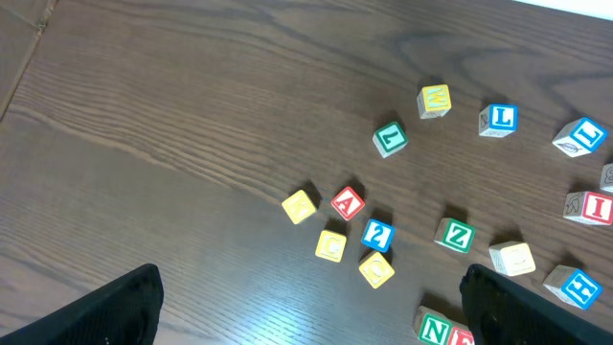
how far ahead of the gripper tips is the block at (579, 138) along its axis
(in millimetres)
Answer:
That'd be 255 millimetres.
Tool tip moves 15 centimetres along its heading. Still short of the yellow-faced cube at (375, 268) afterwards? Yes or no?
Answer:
Yes
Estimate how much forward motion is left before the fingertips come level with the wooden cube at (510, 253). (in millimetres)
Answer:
It's 192 millimetres.
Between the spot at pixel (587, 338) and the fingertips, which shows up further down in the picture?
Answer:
The spot at pixel (587, 338) is further down in the picture.
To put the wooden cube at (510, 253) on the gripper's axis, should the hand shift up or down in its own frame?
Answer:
Move the gripper down.
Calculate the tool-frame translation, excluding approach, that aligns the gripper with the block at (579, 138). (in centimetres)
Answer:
It's 30.2 centimetres right and 4.4 centimetres down in the gripper's frame.
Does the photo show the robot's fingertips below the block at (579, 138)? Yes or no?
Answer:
Yes.
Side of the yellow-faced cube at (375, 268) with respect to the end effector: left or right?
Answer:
I'd say right.
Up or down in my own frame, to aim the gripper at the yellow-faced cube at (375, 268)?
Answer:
The gripper should go down.
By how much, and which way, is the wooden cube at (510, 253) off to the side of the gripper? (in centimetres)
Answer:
That's 21.8 centimetres right.
